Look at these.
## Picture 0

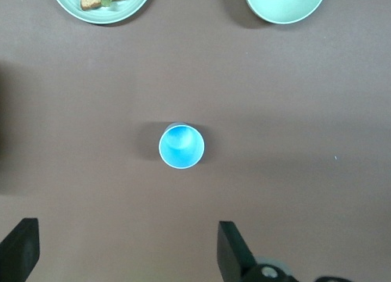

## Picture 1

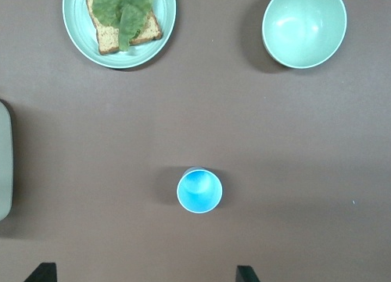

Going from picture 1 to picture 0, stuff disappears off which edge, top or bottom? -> top
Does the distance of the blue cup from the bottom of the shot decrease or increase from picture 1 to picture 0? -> increase
